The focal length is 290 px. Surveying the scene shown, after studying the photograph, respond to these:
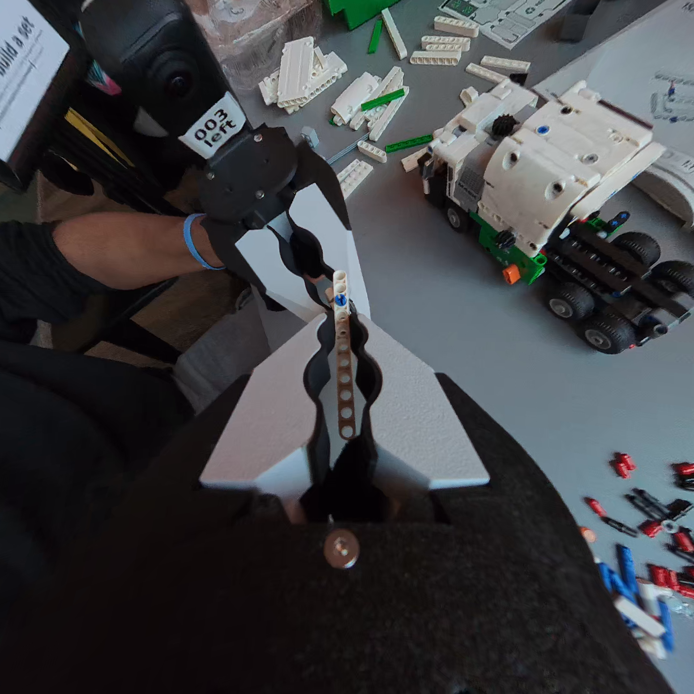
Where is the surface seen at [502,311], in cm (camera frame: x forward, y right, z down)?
(24.5, 13.1, -3.0)

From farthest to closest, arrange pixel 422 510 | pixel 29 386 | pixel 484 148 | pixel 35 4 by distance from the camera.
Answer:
1. pixel 35 4
2. pixel 29 386
3. pixel 484 148
4. pixel 422 510

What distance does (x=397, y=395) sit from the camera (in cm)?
8.7

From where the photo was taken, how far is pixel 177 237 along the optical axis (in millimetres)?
303

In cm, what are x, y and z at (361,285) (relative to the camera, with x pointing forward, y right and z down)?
(17.0, 0.9, -3.6)

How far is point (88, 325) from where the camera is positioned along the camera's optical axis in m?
0.438

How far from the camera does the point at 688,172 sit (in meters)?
0.212

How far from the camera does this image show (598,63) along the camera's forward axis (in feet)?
0.874

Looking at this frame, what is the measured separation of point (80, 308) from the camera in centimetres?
39.8

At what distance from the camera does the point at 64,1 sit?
0.519 metres

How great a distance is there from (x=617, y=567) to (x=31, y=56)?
0.767m

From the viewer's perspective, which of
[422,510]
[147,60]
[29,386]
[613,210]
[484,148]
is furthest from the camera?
[29,386]

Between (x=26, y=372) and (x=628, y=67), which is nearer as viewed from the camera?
(x=628, y=67)

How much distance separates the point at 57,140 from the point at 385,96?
1.503 ft

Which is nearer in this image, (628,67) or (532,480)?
(532,480)

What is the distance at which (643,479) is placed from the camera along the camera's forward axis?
0.640 feet

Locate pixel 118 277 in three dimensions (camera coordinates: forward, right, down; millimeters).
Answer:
(365, -286, -87)

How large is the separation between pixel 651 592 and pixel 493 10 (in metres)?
0.537

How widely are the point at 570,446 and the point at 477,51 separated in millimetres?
404

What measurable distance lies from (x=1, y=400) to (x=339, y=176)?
0.396 m

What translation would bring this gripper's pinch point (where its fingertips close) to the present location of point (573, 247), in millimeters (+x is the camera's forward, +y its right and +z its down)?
(59, 165, -57)

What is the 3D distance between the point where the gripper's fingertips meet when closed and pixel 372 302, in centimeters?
13.2

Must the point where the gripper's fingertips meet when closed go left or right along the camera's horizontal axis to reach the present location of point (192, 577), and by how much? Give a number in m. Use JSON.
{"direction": "left", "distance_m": 0.024}

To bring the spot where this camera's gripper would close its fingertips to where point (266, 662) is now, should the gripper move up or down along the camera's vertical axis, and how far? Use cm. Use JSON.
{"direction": "down", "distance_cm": 5.7}

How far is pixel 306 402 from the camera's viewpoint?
0.275 ft

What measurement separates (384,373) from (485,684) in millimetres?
67

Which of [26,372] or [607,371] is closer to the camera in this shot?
[607,371]
